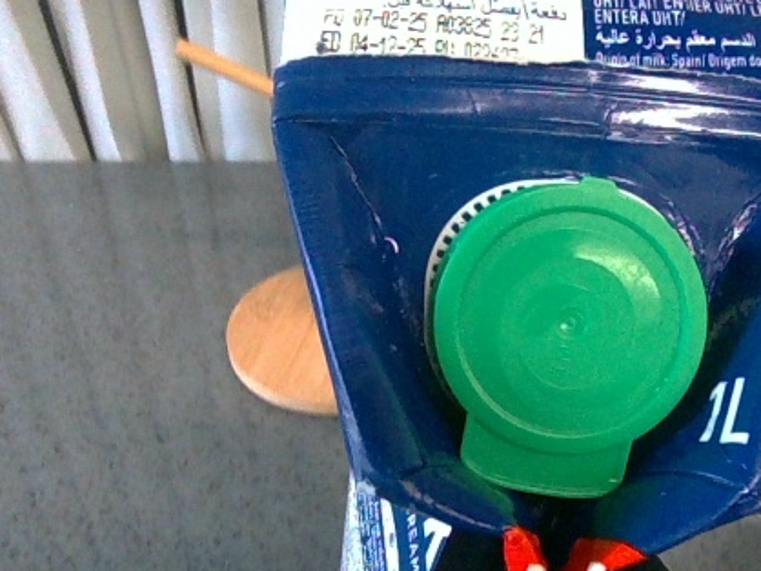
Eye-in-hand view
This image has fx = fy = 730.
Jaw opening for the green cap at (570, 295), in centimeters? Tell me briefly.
Around 2.9 cm across.
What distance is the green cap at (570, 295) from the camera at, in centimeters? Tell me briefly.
Looks like 7.7 cm.
